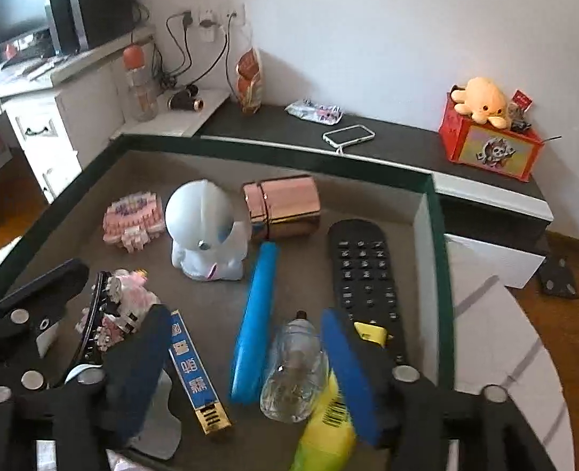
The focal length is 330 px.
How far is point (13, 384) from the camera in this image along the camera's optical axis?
65 millimetres

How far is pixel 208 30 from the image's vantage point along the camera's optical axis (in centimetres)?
95.9

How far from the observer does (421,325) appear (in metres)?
0.191

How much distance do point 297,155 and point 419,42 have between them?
930mm

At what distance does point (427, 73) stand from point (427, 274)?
993mm

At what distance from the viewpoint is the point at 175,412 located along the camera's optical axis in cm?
15.6

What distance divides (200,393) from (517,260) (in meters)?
1.104

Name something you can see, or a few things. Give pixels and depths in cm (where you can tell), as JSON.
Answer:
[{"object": "tray", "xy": [438, 249], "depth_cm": 19.3}, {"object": "clear bottle", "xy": [295, 366]}]

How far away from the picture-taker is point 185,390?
5.93 inches

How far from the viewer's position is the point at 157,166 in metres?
0.277

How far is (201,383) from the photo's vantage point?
0.154 m

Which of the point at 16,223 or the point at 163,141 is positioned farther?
the point at 16,223

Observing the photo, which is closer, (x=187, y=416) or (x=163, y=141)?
(x=187, y=416)

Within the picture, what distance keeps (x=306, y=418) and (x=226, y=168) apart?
0.201 m

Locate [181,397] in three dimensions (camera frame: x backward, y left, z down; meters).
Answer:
(-0.162, 0.058, 0.092)

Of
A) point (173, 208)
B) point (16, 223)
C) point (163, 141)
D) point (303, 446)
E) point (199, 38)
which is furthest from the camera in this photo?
point (16, 223)

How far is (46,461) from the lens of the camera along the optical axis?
120 millimetres

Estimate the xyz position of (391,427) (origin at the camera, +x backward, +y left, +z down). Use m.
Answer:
(-0.066, -0.026, 0.045)
